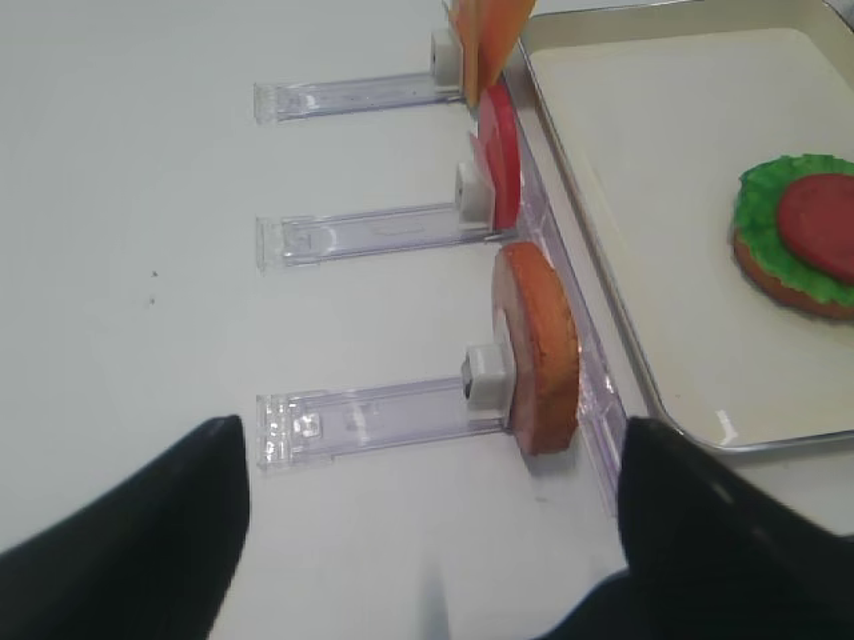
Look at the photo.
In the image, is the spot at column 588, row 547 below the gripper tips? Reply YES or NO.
YES

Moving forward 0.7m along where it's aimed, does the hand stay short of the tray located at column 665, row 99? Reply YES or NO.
NO

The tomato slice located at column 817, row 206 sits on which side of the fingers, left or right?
Right

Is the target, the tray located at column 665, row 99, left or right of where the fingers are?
Right

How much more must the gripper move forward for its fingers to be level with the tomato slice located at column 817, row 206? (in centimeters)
21.4cm

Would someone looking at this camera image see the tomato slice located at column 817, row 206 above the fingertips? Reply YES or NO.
YES

